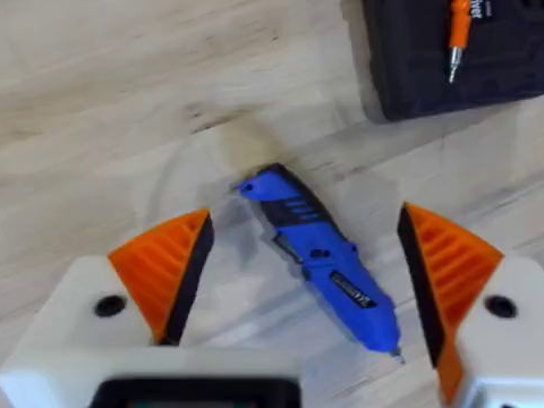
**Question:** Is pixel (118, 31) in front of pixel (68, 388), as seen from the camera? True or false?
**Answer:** false

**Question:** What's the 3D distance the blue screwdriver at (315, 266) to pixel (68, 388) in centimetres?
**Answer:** 24.8

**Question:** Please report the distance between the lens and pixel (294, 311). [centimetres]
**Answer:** 39.8

